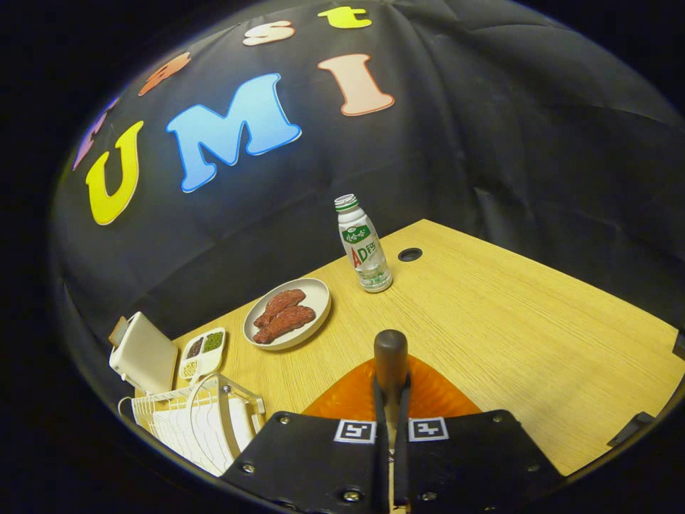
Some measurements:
Which is nearer in depth, pixel (471, 345) or pixel (466, 253)?
Pixel (471, 345)
From where this photo was taken, how far away is the plastic bottle located at (364, 246)?
About 364mm
how far away is the plastic bottle located at (364, 246) from the orange plate located at (430, 396)
About 296mm
What's the camera depth reading for the spoon located at (391, 357)?
About 90mm
ok so the wooden table located at (537, 335) and the orange plate located at (430, 396), which one is further away from the camera in this shot
The wooden table
i need the depth for pixel (416, 288)
About 380mm
how far is pixel (466, 253) from pixel (239, 143) in real life
About 627mm
camera to pixel (447, 263) distance pls
About 407mm
